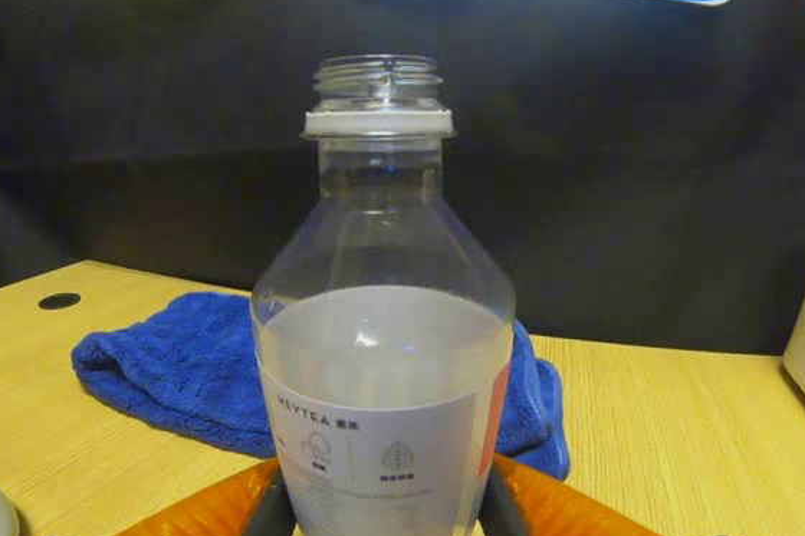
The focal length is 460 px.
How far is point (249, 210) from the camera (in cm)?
50.5
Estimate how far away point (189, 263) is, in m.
0.569
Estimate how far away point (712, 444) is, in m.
0.235
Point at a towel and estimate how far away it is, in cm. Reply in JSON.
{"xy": [171, 367], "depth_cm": 29.8}
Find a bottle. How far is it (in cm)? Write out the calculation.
Pixel: (383, 295)
Edge pixels: (255, 334), (511, 334)
Span in the image = 511 − 255 = 256 px
Physical span ≈ 5.0 cm
Depth = focal length × physical span / span in the image = 460 × 5.0 / 256 = 9.0 cm
